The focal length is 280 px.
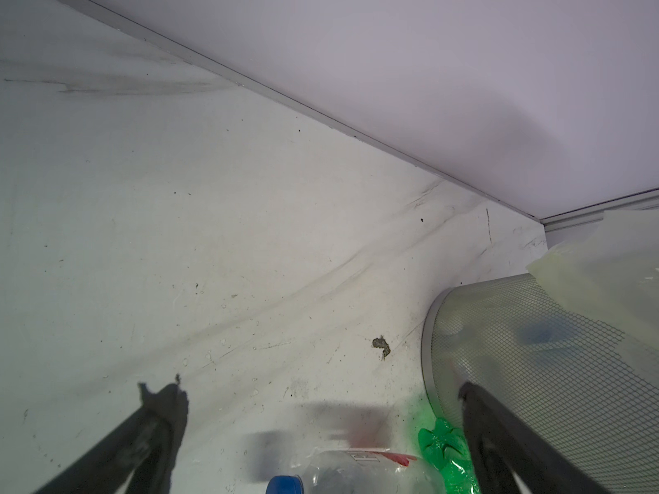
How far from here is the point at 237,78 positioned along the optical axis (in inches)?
12.70

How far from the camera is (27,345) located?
0.189 m

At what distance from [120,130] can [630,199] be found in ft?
3.101

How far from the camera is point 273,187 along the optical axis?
316 millimetres

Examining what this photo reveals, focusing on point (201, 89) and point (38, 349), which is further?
point (201, 89)

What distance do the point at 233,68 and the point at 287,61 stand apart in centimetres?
6.8

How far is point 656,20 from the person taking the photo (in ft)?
0.892

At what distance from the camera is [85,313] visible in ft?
0.684

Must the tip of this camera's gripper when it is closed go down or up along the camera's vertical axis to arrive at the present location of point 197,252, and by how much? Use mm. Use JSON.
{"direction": "up", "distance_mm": 44}

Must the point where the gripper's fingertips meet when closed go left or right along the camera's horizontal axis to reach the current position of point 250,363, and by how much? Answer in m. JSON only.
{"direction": "left", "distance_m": 0.075}

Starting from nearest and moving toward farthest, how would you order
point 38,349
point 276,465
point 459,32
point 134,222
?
point 38,349, point 134,222, point 276,465, point 459,32

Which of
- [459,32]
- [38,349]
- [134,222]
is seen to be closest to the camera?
[38,349]

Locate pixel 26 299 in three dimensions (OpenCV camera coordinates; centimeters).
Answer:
(-21.3, 3.4, 19.3)

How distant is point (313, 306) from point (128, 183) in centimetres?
20.8

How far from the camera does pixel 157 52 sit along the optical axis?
275 mm

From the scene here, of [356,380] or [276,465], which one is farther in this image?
[356,380]

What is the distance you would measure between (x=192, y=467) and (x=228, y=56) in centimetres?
38.9

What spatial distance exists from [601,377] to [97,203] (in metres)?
0.440

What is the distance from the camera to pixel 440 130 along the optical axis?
0.438 metres

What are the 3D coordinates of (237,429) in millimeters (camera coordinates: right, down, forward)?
(-82, 152, 249)

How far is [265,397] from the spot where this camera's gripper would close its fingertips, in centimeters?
20.1

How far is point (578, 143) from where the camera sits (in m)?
0.456

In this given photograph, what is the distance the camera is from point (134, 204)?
24.0 cm

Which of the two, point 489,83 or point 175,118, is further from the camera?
point 489,83

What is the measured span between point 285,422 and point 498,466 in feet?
0.768

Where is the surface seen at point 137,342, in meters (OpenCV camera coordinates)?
(-0.154, 0.071, 0.222)

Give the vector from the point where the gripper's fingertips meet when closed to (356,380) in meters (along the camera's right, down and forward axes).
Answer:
(0.033, 0.097, 0.231)
